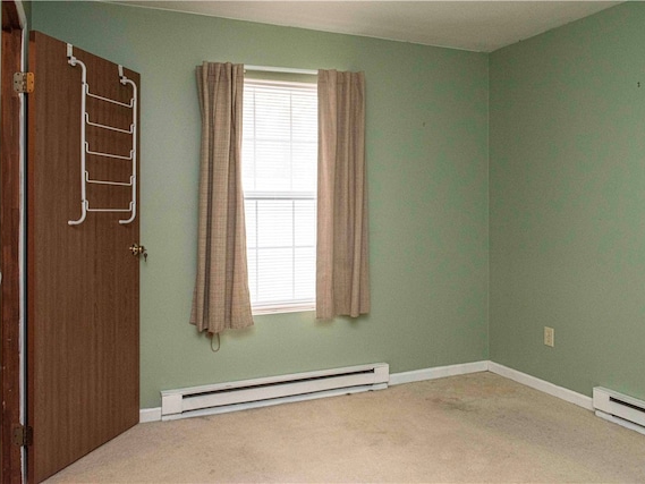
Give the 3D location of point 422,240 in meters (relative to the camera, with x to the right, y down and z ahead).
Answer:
(0.71, -0.01, 4.05)

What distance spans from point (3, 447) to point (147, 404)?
102cm

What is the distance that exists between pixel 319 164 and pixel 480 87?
4.92ft

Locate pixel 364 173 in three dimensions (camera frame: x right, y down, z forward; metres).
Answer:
(0.27, -0.44, 3.70)

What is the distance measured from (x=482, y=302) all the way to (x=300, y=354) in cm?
149

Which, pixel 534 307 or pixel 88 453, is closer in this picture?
pixel 88 453

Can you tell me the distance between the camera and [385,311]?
3947 mm

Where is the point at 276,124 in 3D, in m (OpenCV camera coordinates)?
(-0.29, -0.73, 3.54)

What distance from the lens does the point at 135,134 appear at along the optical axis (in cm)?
312

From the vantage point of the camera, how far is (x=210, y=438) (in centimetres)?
303

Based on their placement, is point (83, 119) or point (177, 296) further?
point (177, 296)

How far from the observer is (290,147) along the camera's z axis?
11.8 feet

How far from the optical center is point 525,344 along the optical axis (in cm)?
394

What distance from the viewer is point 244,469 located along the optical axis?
2.65 meters

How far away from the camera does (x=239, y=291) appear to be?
3357 millimetres

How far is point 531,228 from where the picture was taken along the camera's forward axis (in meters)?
3.85

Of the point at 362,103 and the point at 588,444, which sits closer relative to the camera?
the point at 588,444

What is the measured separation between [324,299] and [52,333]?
1.61 meters

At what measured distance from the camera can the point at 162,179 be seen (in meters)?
3.30

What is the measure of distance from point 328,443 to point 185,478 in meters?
0.75

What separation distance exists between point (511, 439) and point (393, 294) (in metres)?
1.30
